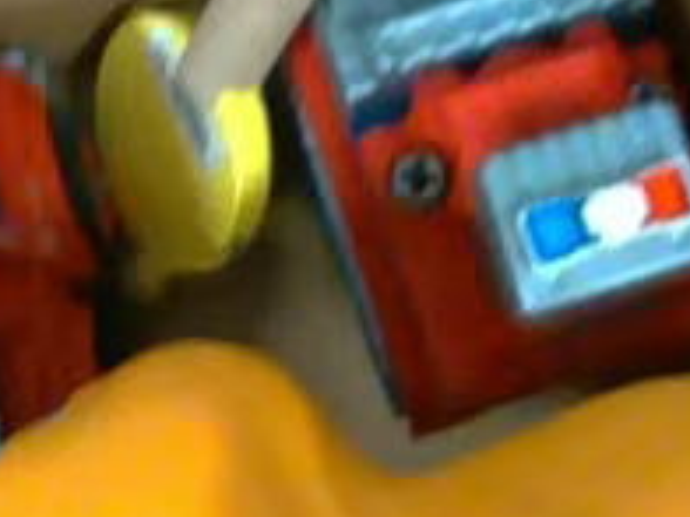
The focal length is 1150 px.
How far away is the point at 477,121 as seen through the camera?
0.18m

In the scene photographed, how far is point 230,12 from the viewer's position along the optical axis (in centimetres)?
20.3

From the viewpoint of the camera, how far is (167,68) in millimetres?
224

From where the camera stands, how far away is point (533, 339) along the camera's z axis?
18.8 cm

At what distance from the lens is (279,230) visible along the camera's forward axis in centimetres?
25.5

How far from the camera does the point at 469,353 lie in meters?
0.19

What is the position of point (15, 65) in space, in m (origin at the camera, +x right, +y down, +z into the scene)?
(-0.064, -0.037, 0.229)

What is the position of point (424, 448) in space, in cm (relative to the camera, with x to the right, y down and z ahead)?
(1.7, 4.2, 24.6)

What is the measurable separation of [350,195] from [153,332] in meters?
0.06

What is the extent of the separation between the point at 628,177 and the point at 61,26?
0.12m

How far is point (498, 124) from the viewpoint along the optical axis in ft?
0.60

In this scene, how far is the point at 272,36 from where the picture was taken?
0.670ft

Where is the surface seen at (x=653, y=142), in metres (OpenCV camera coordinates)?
(0.045, -0.017, 0.170)

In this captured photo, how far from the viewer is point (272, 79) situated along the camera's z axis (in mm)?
254
